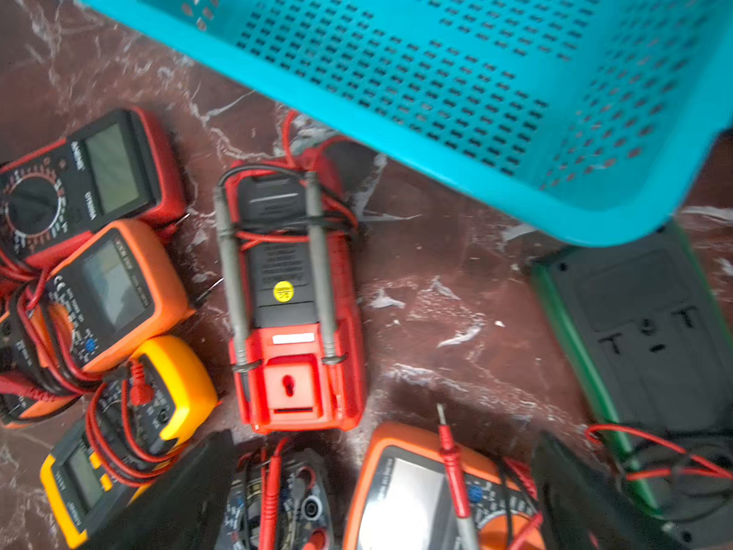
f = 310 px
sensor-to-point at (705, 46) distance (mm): 127
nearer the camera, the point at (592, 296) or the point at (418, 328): point at (592, 296)
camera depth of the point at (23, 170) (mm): 256
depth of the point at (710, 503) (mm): 162
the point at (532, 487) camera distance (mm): 180
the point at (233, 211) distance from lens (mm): 197
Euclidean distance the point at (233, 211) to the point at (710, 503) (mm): 312
